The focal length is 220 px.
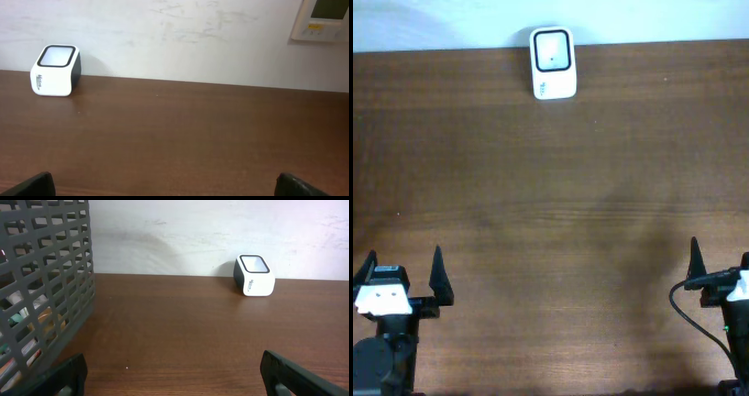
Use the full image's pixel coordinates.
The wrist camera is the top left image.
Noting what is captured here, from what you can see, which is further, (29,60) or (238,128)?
(29,60)

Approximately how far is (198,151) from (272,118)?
0.746 ft

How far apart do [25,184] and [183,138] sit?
0.34 m

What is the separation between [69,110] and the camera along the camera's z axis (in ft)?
1.47

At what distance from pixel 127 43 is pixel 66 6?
0.577 feet

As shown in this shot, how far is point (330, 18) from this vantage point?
0.53 meters

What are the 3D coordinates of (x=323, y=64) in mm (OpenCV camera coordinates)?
(409, -92, 623)

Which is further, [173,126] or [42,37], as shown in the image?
[42,37]

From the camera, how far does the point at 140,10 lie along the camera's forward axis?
21.47 inches

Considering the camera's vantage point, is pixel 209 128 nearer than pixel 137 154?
No

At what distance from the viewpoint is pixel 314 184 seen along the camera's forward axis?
33.4cm

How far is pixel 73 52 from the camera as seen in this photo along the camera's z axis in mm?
525

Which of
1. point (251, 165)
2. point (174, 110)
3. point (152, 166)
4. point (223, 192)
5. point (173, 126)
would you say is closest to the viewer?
point (223, 192)

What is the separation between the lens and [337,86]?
0.66m

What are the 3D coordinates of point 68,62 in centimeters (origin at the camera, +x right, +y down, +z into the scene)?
(-25.0, -8.4, 50.0)

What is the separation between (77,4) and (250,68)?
489 millimetres

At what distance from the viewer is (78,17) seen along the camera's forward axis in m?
0.55

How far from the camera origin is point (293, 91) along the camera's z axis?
25.73 inches

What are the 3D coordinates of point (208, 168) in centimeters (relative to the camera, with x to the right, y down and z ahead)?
(5.3, 11.0, 34.1)

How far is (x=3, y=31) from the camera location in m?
0.55

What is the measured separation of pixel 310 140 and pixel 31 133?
0.53 m

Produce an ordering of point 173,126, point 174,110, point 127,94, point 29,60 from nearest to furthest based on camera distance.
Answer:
point 173,126, point 174,110, point 127,94, point 29,60

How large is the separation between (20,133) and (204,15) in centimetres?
47.9
